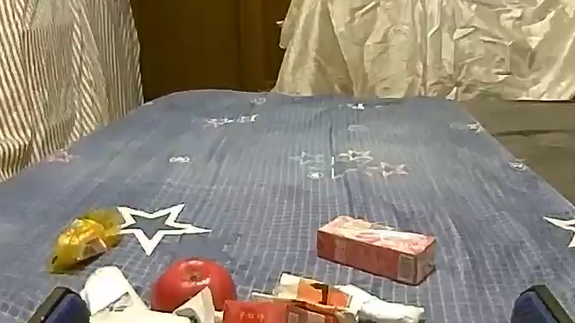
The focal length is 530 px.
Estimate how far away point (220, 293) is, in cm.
44.2
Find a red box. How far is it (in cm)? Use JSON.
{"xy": [353, 243], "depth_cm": 58.1}
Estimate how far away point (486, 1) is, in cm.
170.6
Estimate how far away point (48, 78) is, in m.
1.648
